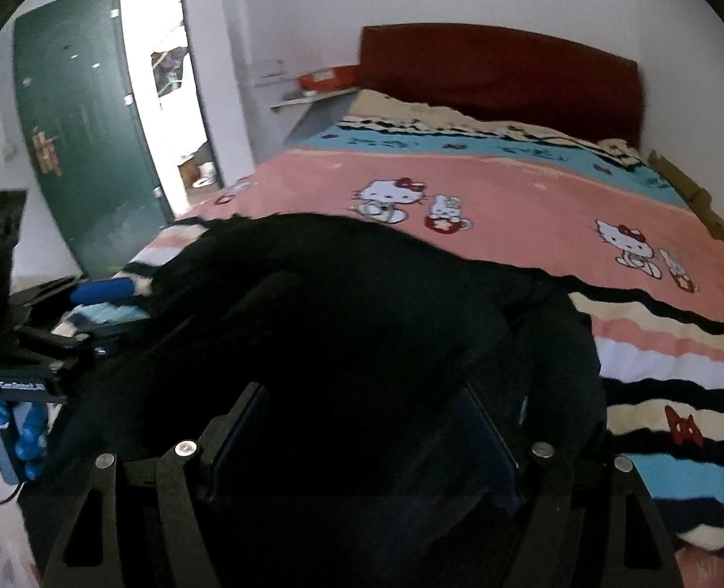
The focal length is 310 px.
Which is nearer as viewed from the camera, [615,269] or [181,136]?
[615,269]

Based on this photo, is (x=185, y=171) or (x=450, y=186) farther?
(x=185, y=171)

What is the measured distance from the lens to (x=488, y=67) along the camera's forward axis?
1051 millimetres

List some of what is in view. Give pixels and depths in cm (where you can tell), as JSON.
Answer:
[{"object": "green door", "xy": [84, 152]}, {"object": "red box", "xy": [327, 77], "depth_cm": 125.4}, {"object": "pink cartoon-cat bedspread", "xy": [505, 201], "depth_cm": 59.7}]

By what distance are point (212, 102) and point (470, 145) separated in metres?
1.152

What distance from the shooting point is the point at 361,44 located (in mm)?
1217

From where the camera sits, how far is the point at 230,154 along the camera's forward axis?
1280 millimetres

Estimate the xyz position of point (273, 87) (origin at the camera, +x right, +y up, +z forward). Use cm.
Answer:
(-42.7, 100.4, 119.2)

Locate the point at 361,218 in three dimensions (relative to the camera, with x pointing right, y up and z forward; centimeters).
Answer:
(-0.1, 14.1, 55.8)

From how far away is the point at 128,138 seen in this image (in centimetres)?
134.9

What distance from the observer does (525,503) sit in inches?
2.11

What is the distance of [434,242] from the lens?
501mm

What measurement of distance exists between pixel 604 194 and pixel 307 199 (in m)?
0.815

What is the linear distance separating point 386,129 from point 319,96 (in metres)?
0.389

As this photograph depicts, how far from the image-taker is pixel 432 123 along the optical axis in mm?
1165

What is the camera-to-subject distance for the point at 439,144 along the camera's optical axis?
3.158 ft

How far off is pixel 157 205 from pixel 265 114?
112.4 cm

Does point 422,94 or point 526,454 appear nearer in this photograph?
point 526,454
